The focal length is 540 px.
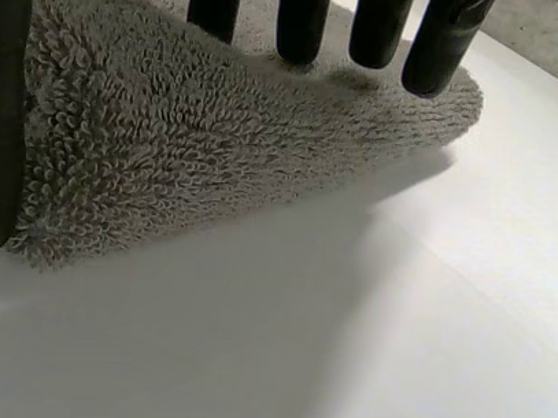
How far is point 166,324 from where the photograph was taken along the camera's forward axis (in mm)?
236

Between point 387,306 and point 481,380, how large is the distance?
0.188 feet

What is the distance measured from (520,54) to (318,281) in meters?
0.497

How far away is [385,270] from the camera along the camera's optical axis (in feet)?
1.035

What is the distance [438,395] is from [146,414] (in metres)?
0.141

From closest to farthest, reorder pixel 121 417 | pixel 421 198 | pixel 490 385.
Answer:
pixel 121 417 → pixel 490 385 → pixel 421 198

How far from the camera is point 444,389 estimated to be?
10.70 inches

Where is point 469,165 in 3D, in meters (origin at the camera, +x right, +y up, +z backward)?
(0.140, 0.033, -0.421)

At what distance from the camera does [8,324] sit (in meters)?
0.210

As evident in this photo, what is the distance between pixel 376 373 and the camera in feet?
0.862

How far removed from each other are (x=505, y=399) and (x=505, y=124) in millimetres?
281

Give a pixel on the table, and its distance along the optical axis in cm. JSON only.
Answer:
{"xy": [329, 406], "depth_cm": 24.1}

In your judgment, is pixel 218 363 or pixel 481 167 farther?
pixel 481 167

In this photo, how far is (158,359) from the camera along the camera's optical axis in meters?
0.223

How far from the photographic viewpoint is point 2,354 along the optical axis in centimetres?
20.1

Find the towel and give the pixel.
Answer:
(192, 132)

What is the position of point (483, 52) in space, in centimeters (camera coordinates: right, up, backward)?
(21.6, 16.7, -60.4)

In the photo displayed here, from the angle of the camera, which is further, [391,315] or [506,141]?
[506,141]

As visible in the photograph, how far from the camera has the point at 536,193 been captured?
43.0cm
